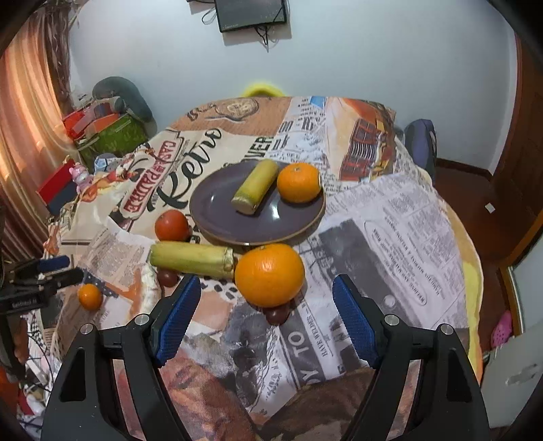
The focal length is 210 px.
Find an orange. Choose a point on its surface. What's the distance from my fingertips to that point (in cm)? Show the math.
Where the fingertips would meet: at (267, 282), depth ≈ 12.9 cm
Orange: at (270, 274), depth ≈ 17.4 cm
Ahead = object depth − fingertip depth = 17.4 − 12.9 = 4.5 cm
Right of the fingertips ≈ 0.3 cm
Down from the fingertips ≈ 0.6 cm
Distance = √(ahead² + right² + down²) = √(4.5² + 0.3² + 0.6²) = 4.5 cm
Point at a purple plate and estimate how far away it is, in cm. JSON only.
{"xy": [278, 221], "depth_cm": 27.4}
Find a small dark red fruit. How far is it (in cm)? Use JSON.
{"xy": [168, 277], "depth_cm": 22.1}
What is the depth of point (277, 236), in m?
0.245
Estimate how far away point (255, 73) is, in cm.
106.3
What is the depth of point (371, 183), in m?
0.306
